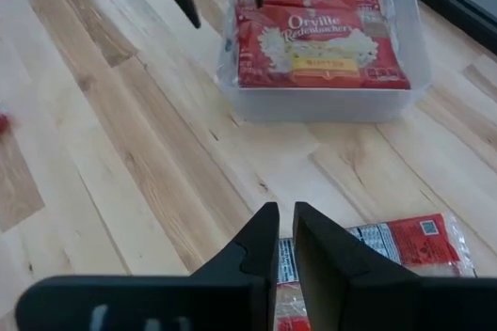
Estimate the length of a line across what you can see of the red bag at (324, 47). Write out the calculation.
Real span ~ 14.6 cm
Edges: (240, 46), (392, 48)
Apparent span = sqrt((392 - 240)**2 + (48 - 46)**2) = 152 px
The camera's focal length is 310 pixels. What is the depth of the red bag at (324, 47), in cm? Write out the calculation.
Depth = focal length * real span / apparent span = 310 * 14.6 / 152 = 29.8 cm
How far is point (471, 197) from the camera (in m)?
0.28
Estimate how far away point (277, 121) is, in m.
0.33
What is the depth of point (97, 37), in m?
0.39
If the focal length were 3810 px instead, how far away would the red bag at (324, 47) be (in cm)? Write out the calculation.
Depth = focal length * real span / apparent span = 3810 * 14.6 / 152 = 366.0 cm
